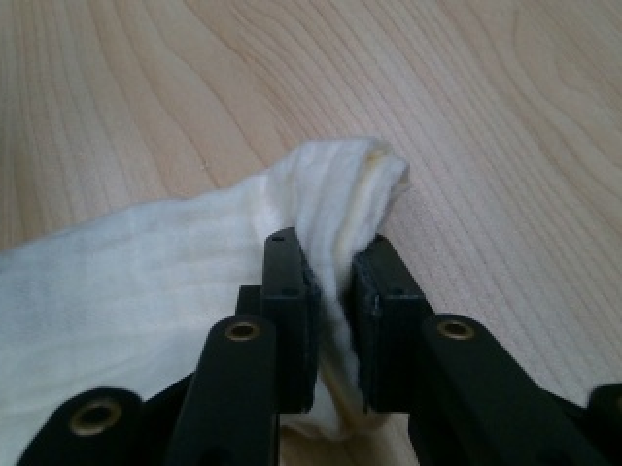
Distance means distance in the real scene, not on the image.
Give me the direct distance from point (562, 327) to point (483, 148). Approx. 0.055 metres.
Next, the distance between point (432, 105) and point (45, 383). Approx. 0.131 metres.
I want to know how far point (191, 66) is from the camera. Approx. 0.149 metres.
What's the distance from my viewpoint to point (483, 148)? Approx. 0.130 metres.
Distance from camera: which is greater, point (170, 98) or point (428, 214)? Point (170, 98).
